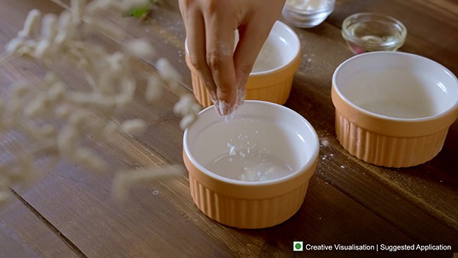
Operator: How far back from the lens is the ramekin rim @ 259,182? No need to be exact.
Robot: approx. 60cm
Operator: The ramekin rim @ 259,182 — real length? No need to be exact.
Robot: approx. 8cm
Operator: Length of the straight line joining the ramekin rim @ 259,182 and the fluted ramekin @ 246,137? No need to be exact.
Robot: approx. 8cm
